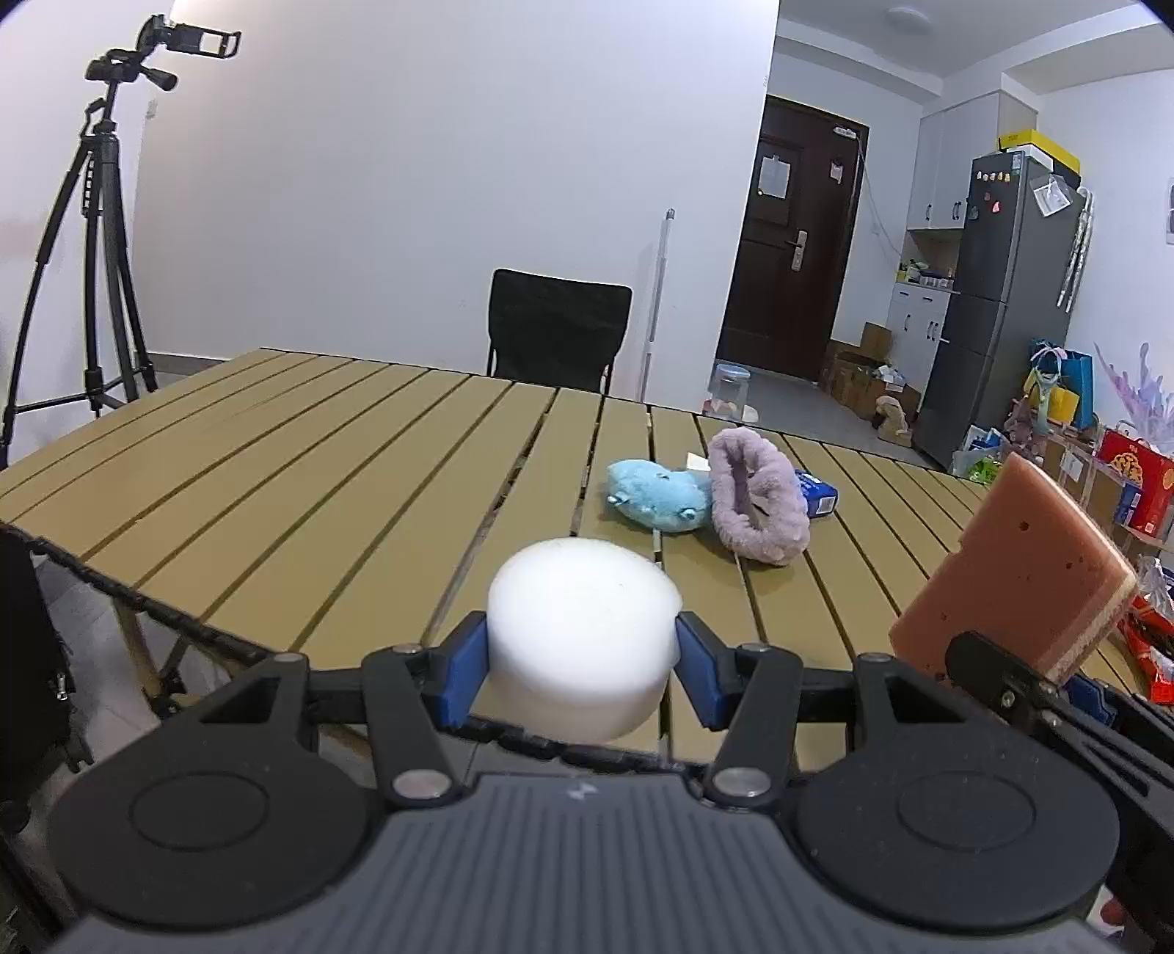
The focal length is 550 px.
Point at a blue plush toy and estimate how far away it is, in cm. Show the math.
Pixel: (657, 496)
Endpoints: (602, 486), (711, 507)
Span in pixels = √((711 - 602)² + (507 - 486)²) = 111 px
True span ≈ 8.2 cm
Depth = focal length · true span / span in pixels = 550 · 8.2 / 111 = 40.6 cm
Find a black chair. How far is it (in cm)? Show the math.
Pixel: (558, 342)
Endpoints: (488, 322), (622, 341)
Span in pixels = √((622 - 488)² + (341 - 322)²) = 135 px
True span ≈ 35.3 cm
Depth = focal length · true span / span in pixels = 550 · 35.3 / 135 = 143.8 cm
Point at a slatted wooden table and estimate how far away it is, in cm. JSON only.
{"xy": [331, 470], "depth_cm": 40.4}
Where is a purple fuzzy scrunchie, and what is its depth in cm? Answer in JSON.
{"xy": [760, 507], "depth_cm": 36.2}
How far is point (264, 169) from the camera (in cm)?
164.0
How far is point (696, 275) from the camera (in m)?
1.717
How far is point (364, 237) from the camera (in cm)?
174.5
